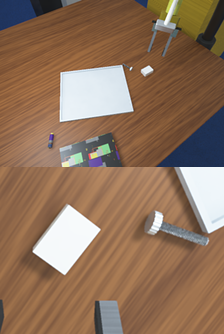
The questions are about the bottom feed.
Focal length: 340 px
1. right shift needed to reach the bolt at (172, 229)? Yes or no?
Yes.
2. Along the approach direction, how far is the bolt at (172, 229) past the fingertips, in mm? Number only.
104
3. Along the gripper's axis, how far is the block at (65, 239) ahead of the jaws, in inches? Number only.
3.6
